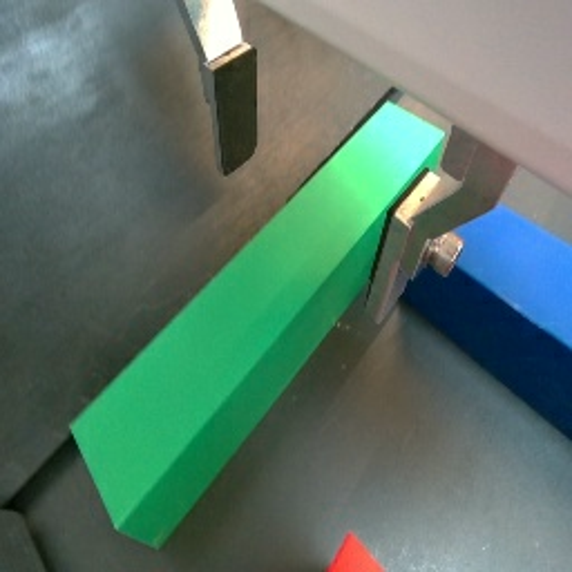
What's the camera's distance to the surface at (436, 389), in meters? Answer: approx. 0.160m
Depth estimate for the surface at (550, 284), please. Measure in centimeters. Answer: approx. 13.7cm
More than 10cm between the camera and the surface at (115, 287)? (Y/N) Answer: Y
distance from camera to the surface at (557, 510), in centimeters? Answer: approx. 13.4cm
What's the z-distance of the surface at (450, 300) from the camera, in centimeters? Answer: approx. 15.8cm
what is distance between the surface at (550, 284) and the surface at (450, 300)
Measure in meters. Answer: approx. 0.037m
